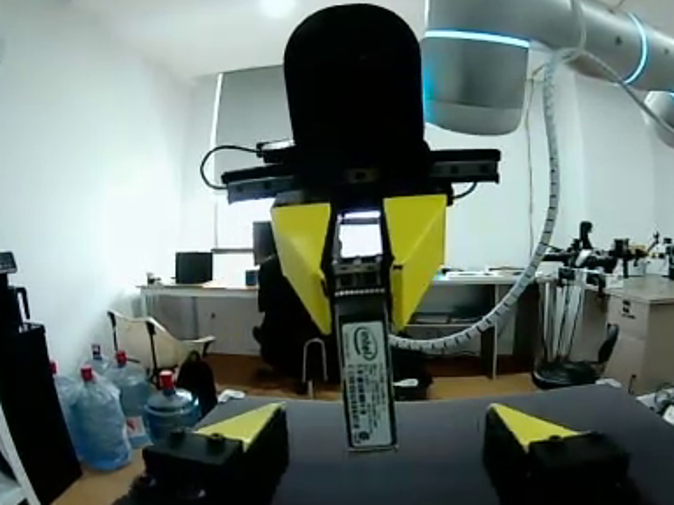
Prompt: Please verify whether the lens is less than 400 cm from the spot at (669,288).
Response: yes

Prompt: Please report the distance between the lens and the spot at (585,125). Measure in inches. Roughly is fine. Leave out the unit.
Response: 97

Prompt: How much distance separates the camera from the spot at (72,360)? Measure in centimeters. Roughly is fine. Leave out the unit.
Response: 174

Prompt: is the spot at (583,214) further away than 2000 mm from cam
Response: yes

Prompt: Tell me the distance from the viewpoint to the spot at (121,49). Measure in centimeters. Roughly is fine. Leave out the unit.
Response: 206

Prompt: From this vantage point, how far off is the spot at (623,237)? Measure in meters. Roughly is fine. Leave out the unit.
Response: 2.42

